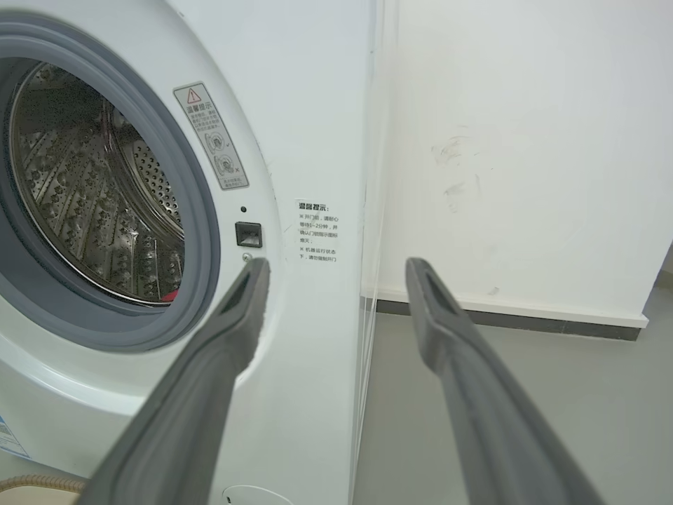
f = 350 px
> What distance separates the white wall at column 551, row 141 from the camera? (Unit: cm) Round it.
Its depth is about 76 centimeters.
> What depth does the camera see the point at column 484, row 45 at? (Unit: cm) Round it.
Close to 70 centimeters.
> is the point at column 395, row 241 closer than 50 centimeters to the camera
No
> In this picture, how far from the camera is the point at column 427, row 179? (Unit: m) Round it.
The point at column 427, row 179 sits about 0.84 meters away.
